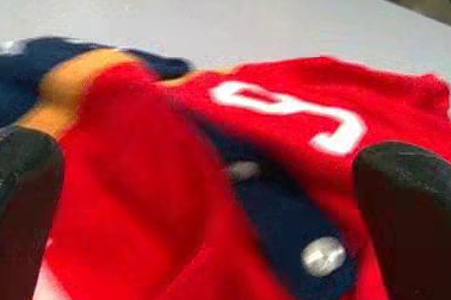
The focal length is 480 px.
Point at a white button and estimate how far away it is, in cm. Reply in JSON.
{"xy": [325, 254], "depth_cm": 19.8}
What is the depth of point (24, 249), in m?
0.08
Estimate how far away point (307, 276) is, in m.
0.19
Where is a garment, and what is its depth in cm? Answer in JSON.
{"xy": [179, 292], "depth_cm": 13.9}
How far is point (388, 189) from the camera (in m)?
0.09
